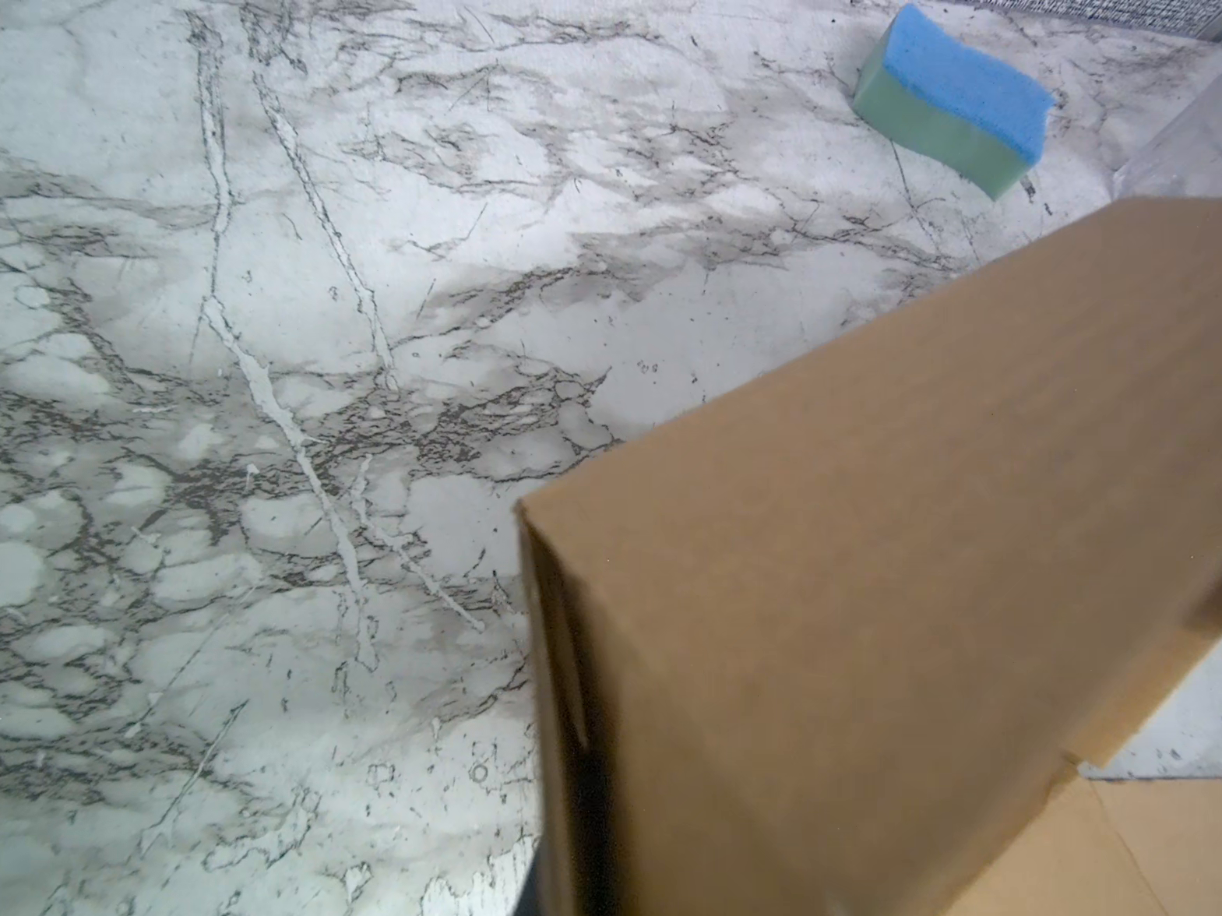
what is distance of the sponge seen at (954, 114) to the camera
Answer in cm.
The camera is 31 centimetres from the sponge seen at (954, 114).

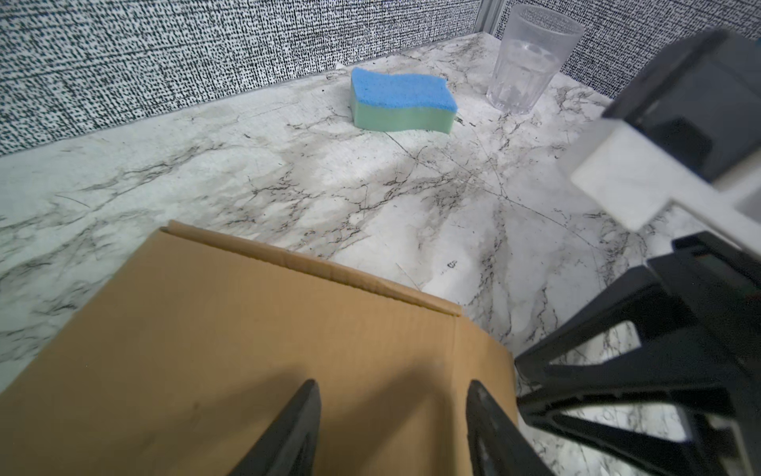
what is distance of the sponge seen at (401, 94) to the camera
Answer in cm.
The camera is 28 centimetres from the sponge seen at (401, 94).

